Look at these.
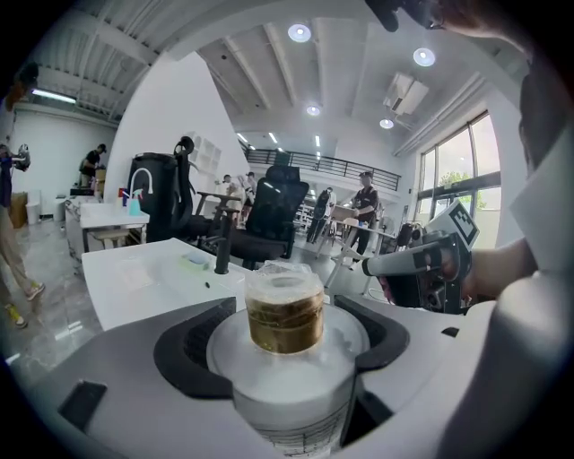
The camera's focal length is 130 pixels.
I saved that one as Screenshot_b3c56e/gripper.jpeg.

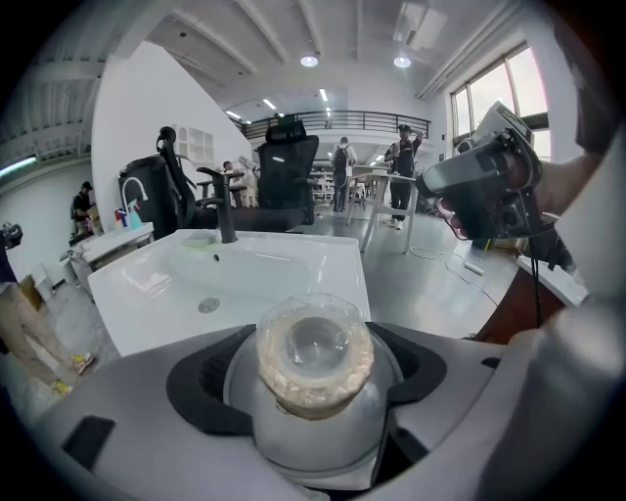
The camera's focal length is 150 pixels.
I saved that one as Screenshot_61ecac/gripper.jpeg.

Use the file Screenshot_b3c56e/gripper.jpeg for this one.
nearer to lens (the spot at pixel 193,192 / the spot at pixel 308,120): the spot at pixel 193,192
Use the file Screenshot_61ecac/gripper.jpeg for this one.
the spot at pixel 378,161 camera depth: 16 ft
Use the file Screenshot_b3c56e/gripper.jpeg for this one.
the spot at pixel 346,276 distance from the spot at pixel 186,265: 7 ft
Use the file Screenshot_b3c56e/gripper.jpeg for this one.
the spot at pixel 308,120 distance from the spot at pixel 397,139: 14 ft
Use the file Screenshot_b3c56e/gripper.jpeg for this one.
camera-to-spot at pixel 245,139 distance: 20 ft
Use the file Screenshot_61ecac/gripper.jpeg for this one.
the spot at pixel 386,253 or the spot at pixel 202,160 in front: the spot at pixel 386,253
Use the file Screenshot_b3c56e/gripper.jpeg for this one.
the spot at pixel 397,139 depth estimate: 15 ft
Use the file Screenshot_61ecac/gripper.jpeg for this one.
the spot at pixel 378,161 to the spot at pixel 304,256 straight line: 20 ft
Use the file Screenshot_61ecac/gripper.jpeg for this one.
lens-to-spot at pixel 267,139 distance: 3 ft
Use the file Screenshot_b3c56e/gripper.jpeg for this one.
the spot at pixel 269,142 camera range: 19 ft
